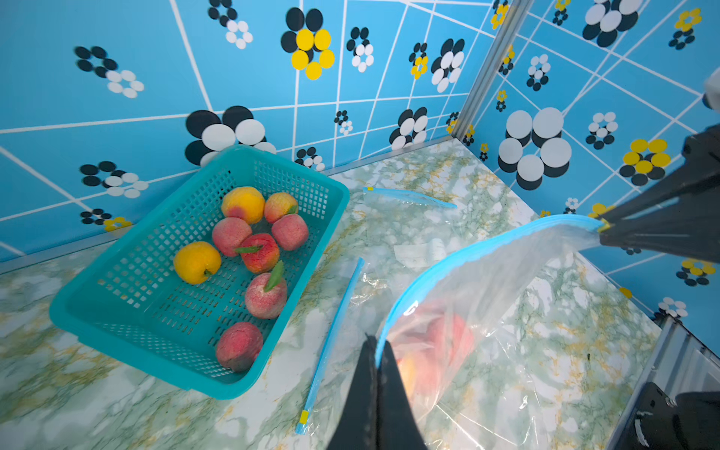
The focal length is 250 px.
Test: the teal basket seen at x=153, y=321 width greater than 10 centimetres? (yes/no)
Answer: yes
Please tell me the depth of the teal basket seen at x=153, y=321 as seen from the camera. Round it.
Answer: approx. 0.39 metres
